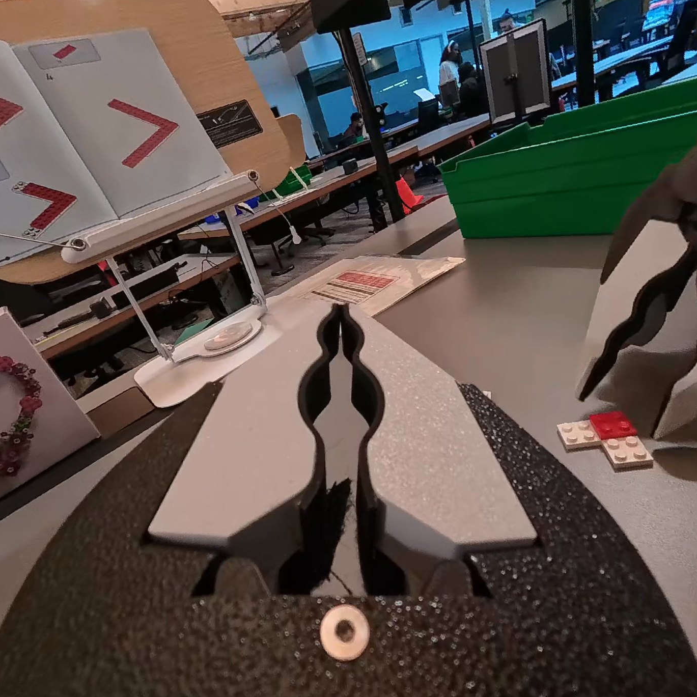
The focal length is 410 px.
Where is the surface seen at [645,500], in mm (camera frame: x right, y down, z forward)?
(128, 66, 181)

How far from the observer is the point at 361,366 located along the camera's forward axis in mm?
102

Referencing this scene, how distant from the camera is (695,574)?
15.2 centimetres

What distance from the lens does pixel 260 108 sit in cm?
48.3

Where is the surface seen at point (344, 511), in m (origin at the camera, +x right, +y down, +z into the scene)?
(-0.003, 0.090, 0.226)

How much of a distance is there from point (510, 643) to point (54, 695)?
52 mm

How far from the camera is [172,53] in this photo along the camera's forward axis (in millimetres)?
432

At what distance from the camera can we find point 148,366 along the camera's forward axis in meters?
0.513

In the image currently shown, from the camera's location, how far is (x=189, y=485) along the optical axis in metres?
0.071

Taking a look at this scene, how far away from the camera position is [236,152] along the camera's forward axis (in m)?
0.462

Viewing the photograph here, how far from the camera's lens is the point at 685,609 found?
0.144m

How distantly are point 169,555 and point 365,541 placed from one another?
16.1cm

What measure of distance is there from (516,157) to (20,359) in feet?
1.708

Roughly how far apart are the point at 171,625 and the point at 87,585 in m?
0.017

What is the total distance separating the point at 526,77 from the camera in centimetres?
170.7

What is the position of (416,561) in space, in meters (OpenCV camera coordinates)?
(0.011, 0.037, 0.071)

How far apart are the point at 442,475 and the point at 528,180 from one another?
0.466 metres
